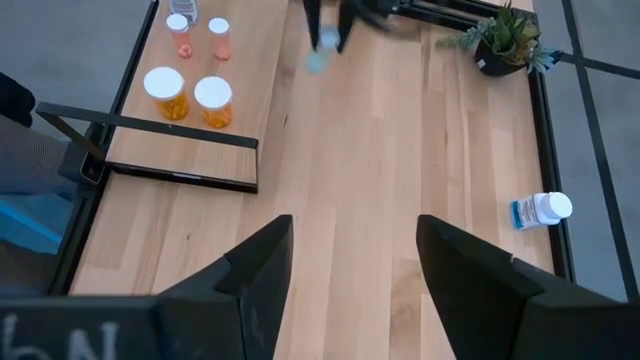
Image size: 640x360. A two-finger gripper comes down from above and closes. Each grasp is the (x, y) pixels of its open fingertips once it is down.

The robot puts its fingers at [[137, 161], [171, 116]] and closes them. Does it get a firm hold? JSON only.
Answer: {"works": true}

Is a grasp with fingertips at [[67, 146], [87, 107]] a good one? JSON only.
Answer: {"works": false, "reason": "off_balance"}

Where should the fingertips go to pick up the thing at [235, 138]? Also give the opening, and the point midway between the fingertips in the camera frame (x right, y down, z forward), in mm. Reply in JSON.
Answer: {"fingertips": [[138, 156], [150, 117]], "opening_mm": 44, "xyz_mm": [-180, -40, 327]}

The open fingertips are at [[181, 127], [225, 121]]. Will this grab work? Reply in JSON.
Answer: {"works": false, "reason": "finger_hits_object"}

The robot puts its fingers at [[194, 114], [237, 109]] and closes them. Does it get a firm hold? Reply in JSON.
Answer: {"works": true}

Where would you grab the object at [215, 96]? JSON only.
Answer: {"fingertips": [[193, 111], [234, 96]]}

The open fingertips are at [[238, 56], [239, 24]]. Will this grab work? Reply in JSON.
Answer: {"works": false, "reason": "slips"}

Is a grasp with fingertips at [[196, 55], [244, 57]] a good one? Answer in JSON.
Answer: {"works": false, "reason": "misses"}

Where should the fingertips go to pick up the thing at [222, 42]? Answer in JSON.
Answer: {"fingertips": [[204, 39], [236, 40]]}

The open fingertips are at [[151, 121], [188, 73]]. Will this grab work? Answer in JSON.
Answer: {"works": true}

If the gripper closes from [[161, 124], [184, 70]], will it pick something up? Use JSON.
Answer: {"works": true}

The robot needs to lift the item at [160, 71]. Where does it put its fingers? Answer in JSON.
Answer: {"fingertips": [[141, 103], [193, 88]]}

